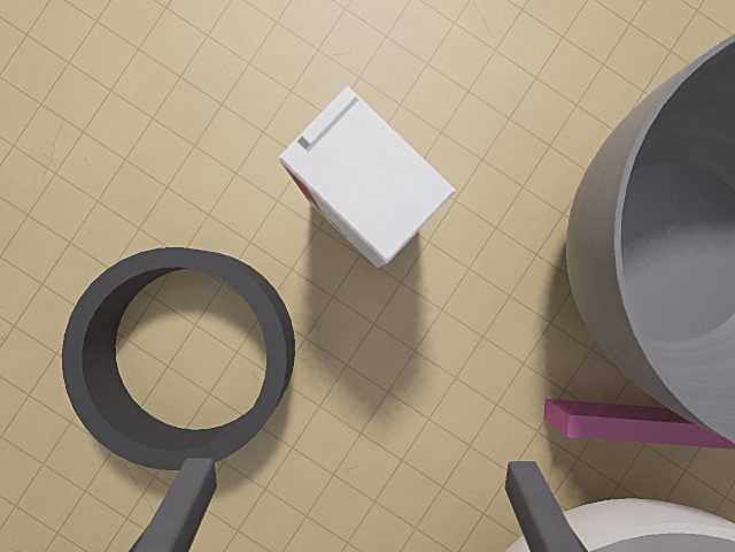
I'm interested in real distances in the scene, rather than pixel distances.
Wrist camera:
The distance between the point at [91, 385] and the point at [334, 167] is 0.14 meters.
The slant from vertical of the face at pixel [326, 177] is 90°.
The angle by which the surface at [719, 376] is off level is 57°.
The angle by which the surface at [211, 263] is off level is 0°.
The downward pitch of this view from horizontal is 89°.
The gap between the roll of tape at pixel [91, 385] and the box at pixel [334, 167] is 0.04 meters.
